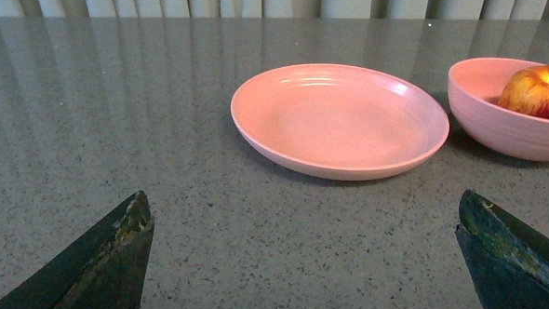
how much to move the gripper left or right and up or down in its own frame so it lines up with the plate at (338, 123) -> 0.063 metres to the right; 0.114 metres down
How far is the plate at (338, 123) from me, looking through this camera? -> 0.358 metres
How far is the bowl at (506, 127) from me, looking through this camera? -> 0.279 metres
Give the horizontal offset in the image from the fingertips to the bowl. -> 0.175 metres to the right
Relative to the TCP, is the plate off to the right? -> Yes
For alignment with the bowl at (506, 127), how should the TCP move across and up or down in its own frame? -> 0.175 metres to the right; 0.076 metres down
